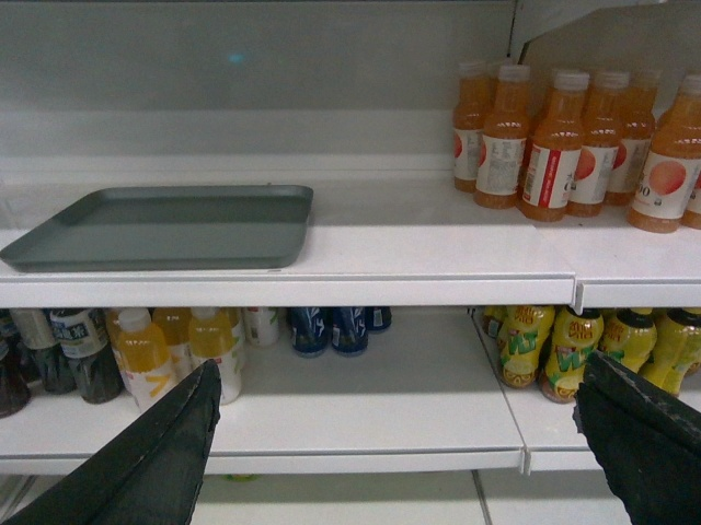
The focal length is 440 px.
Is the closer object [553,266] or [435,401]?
[553,266]

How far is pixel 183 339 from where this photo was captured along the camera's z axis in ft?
2.214

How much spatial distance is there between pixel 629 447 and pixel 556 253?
50.4 cm

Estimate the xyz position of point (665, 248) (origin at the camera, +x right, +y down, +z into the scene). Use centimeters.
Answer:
(40.0, -2.7, 56.7)

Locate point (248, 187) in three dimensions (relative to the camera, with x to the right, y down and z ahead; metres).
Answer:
(-0.178, -0.133, 0.706)

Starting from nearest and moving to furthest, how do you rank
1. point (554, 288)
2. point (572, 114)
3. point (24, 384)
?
point (554, 288) < point (572, 114) < point (24, 384)

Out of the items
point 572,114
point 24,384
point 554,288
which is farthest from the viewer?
point 24,384

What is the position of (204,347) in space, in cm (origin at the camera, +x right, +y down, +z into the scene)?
(-23.0, 11.6, 65.3)

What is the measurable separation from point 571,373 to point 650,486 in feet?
2.225

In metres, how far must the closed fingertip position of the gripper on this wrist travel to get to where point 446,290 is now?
0.400

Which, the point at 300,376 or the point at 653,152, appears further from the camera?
the point at 300,376

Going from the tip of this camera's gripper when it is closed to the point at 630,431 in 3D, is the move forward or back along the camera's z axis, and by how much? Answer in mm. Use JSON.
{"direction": "back", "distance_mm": 19}

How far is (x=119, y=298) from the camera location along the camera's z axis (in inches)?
19.20

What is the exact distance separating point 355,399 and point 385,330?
0.615ft

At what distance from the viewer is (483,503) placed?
0.829m

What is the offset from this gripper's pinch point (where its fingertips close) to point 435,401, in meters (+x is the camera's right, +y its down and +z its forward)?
(0.118, 0.197, 0.622)

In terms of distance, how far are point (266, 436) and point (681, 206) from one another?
66.8 cm

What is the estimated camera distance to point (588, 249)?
564 mm

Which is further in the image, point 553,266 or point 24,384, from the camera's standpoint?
point 24,384

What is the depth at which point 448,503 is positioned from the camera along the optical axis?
83.3 centimetres

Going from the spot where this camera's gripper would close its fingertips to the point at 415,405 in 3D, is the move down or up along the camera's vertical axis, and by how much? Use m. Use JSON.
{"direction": "down", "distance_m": 0.200}

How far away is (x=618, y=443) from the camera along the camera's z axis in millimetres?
86

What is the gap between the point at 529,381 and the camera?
734 millimetres

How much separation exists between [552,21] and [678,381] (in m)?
0.564

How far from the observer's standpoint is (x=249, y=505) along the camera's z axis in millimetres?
830

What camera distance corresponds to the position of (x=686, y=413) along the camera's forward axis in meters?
0.078

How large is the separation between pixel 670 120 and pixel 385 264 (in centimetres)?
41.9
